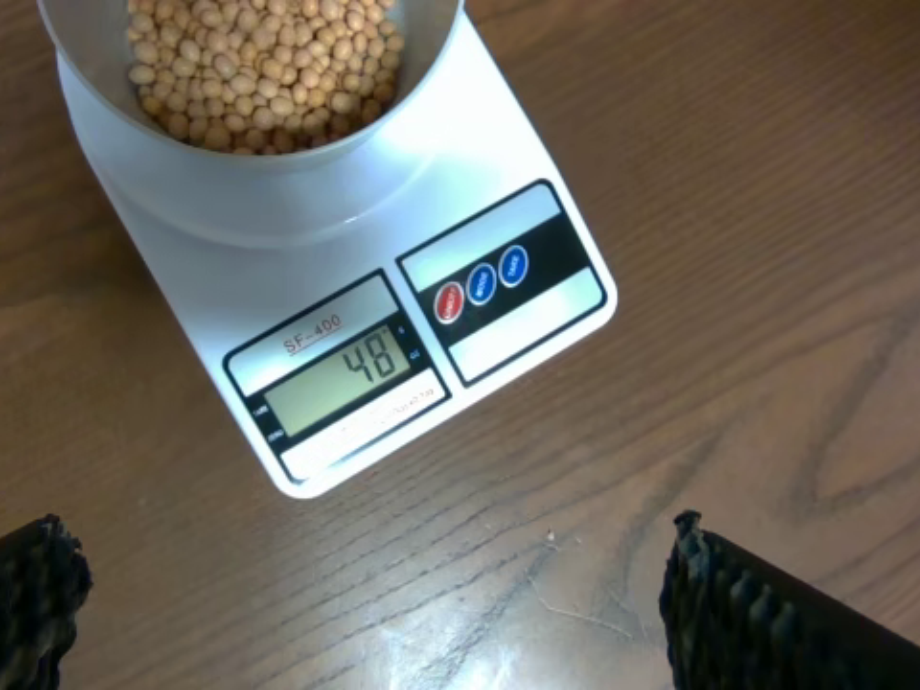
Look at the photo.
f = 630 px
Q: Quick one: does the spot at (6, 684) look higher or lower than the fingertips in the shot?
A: In the shot, the spot at (6, 684) appears lower than the fingertips.
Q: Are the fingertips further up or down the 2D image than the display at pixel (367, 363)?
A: In the 2D image, the fingertips appear further down.
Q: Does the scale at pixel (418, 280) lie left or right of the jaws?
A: Right, I think.
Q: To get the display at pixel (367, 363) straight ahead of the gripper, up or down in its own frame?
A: It's down in the gripper's frame.
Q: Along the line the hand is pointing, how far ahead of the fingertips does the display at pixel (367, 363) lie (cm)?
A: Still 13.3 cm.
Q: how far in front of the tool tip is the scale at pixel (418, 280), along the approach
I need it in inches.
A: 5.9 in or so.
